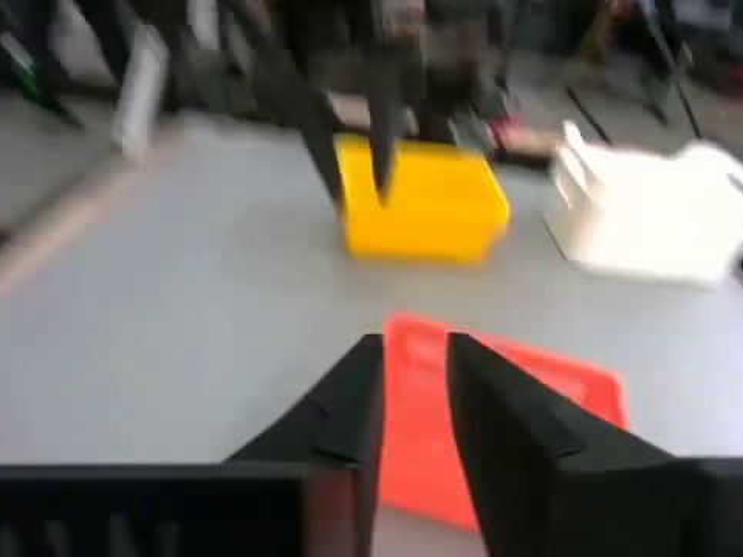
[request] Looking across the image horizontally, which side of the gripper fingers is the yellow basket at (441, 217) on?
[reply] right
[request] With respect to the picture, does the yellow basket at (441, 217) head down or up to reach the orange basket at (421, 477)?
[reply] down
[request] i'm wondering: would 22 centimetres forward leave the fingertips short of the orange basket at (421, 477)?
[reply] No.
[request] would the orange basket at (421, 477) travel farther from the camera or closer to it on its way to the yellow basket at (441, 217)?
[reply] farther
